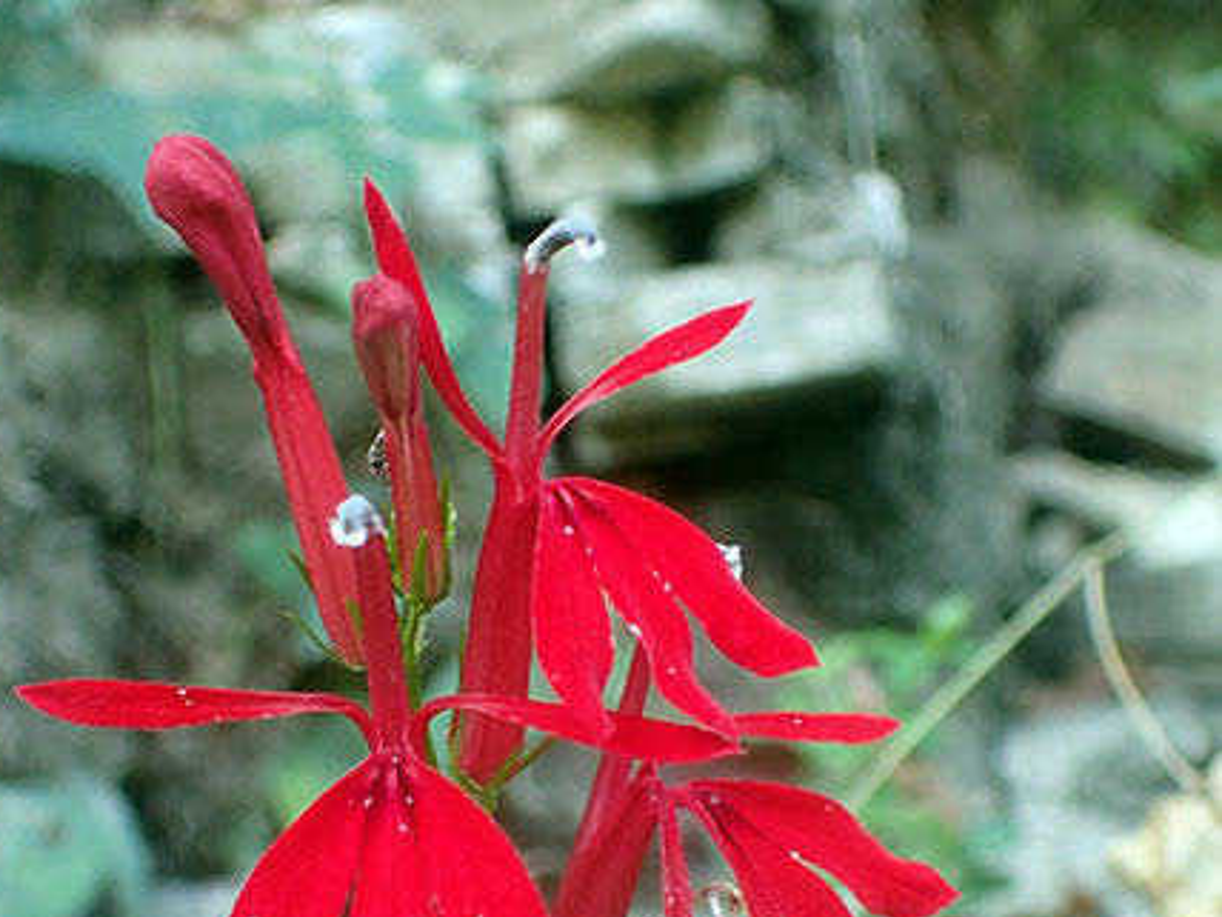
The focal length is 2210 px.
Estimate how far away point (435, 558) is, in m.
0.196
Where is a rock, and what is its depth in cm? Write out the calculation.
Pixel: (746, 367)
Opposite edges: (566, 378), (892, 318)
Apparent size = √((892 − 566)² + (378 − 318)²) = 331 px
Physical size ≈ 6.4 cm
Depth = focal length × physical size / apparent size = 2210 × 6.4 / 331 = 42.7 cm
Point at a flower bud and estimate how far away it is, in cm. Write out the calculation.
Pixel: (404, 429)
Opposite edges: (378, 275), (432, 601)
Apparent size = √((432 − 378)² + (601 − 275)²) = 330 px
Physical size ≈ 2.9 cm
Depth = focal length × physical size / apparent size = 2210 × 2.9 / 330 = 19.4 cm
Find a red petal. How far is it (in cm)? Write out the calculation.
Pixel: (175, 704)
Opposite edges: (18, 692), (366, 712)
Apparent size = √((366 − 18)² + (712 − 692)²) = 349 px
Physical size ≈ 2.8 cm
Depth = focal length × physical size / apparent size = 2210 × 2.8 / 349 = 17.7 cm
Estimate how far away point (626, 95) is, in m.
0.462
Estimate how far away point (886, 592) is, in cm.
45.4
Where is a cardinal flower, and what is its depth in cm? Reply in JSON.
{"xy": [361, 858], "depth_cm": 18.1}
